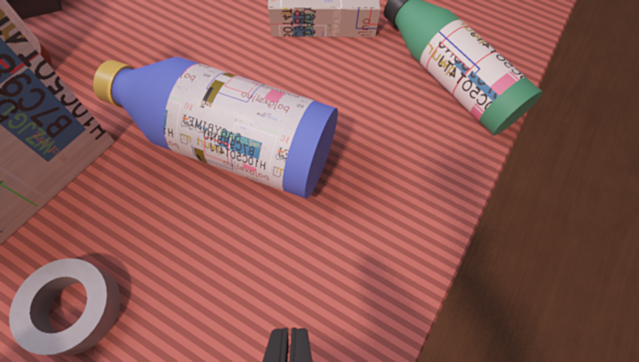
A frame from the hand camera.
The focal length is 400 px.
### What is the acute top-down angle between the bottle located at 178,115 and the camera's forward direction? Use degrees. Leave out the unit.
72

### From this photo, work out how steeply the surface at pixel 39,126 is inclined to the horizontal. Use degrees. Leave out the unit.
90

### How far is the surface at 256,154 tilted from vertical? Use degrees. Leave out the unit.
37

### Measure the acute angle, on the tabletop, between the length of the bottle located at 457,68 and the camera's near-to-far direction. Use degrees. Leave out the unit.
38

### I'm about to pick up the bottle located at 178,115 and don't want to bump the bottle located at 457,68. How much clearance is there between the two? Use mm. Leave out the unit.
93

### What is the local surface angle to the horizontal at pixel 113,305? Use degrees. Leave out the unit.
90

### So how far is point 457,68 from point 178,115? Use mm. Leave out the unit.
199

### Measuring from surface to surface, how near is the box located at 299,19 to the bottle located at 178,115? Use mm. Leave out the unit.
77

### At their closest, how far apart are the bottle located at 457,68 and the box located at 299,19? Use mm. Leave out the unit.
5

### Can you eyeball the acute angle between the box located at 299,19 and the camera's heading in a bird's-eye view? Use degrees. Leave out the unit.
86

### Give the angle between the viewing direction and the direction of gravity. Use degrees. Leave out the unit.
25

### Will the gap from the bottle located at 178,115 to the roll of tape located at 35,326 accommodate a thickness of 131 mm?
no

